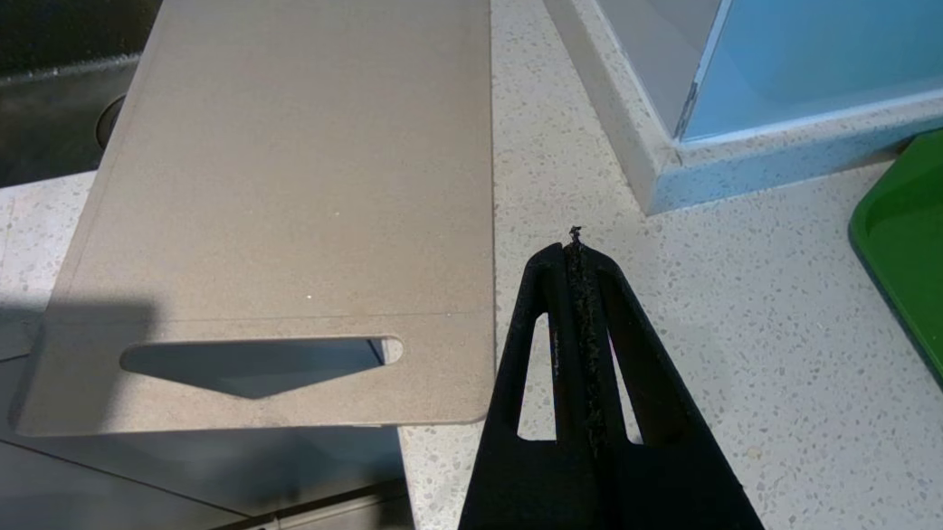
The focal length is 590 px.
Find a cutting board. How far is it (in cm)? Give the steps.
Location: (295, 182)
Edges: (86, 201), (492, 194)
Apparent size = sqrt((492 - 86)**2 + (201 - 194)**2) = 406 px
Physical size ~ 25.7 cm
Distance = focal length * physical size / apparent size = 590 * 25.7 / 406 = 37.3 cm
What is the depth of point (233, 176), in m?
0.373
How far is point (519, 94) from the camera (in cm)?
41.0
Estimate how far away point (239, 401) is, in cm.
30.5
